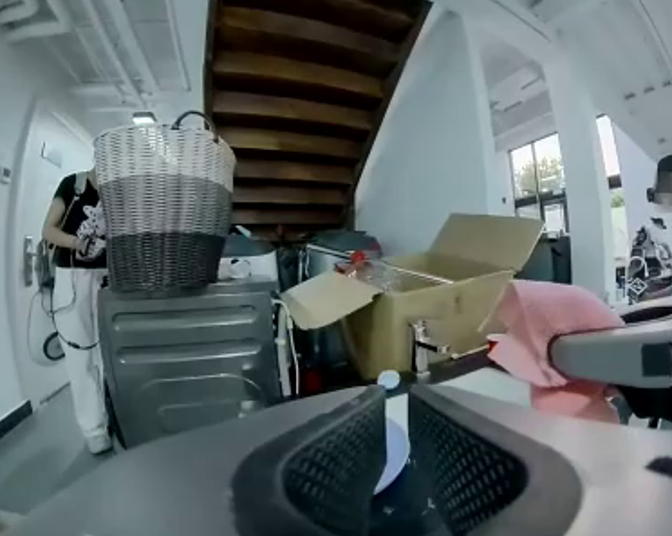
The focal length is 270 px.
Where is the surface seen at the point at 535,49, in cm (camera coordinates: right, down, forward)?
(128.6, -153.1, 122.2)

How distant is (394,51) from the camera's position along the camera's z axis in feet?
4.919

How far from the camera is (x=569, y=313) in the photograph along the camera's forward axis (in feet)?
0.441

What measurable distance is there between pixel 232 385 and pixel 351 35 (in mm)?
1940

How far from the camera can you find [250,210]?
253.0 cm

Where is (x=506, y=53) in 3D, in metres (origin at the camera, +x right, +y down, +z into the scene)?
(1.417, -1.944, 1.706)

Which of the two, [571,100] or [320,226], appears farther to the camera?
[320,226]

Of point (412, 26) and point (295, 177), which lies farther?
point (295, 177)

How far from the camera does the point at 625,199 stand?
9.323ft

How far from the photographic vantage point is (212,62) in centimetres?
139.9

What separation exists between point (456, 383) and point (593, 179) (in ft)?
5.385

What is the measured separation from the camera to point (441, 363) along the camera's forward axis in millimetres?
803

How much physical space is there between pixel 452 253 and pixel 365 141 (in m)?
1.328

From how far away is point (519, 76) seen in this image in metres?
2.061

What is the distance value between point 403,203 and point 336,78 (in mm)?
987

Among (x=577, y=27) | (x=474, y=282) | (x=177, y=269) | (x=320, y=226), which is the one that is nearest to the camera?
(x=177, y=269)

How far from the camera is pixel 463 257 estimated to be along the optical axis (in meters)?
1.152

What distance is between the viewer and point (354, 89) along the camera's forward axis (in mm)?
1673

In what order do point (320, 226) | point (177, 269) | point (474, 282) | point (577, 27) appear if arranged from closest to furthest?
point (177, 269) < point (474, 282) < point (577, 27) < point (320, 226)

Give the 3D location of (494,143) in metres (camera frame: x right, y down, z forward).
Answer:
(0.795, -0.657, 1.172)

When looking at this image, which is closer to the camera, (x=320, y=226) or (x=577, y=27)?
(x=577, y=27)

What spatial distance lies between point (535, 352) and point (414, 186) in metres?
1.728

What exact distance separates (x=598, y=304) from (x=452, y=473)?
0.153m
